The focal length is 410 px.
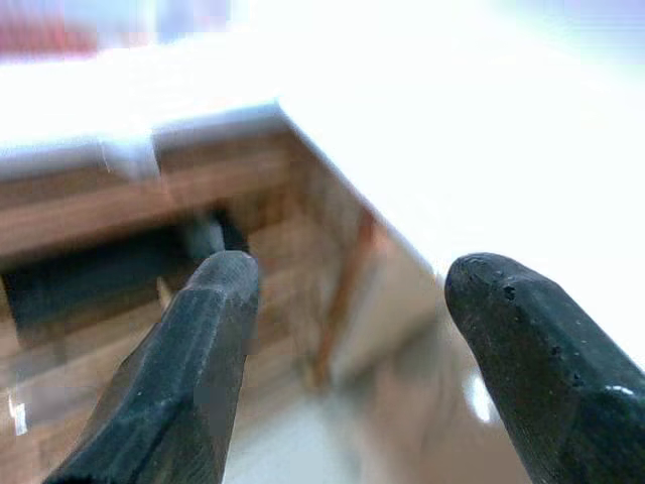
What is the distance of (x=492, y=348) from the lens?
0.08 m

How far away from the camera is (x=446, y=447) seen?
84.9 centimetres

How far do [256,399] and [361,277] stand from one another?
14.46 inches

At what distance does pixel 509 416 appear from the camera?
3.05 inches

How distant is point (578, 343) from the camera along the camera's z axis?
0.06 metres

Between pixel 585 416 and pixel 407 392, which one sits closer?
pixel 585 416

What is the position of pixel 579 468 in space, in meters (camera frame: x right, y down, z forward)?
(0.039, 0.034, 0.060)

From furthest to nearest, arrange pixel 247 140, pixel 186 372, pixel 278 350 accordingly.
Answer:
pixel 278 350 → pixel 247 140 → pixel 186 372

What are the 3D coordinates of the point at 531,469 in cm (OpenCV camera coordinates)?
(3.8, 4.1, 7.2)

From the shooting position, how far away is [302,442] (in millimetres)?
821

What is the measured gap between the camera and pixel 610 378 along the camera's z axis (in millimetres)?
57

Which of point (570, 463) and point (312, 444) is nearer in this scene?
point (570, 463)

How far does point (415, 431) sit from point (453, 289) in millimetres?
875

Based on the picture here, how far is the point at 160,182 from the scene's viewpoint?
34.0 centimetres

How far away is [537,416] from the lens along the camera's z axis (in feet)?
0.23

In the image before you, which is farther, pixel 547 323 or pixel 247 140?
pixel 247 140

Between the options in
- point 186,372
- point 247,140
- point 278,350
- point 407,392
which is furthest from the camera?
point 407,392

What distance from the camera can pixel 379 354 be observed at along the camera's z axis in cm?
94.7

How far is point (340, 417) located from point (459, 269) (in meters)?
0.85

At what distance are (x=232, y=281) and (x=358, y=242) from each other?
0.49 m

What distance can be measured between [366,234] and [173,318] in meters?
0.51

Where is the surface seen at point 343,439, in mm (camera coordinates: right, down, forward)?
(49, 408, 833)
